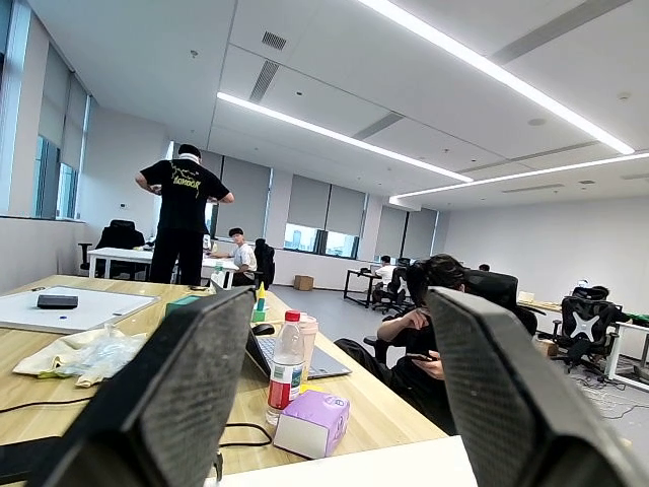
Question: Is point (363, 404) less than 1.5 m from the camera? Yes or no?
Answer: yes

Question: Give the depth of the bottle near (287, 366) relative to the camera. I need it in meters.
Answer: 0.544 m

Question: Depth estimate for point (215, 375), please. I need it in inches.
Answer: 2.9 in

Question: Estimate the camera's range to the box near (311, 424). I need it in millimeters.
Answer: 468 mm

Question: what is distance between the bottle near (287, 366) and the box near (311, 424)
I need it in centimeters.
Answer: 11.0 cm

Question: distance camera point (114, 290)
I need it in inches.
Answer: 43.4 in

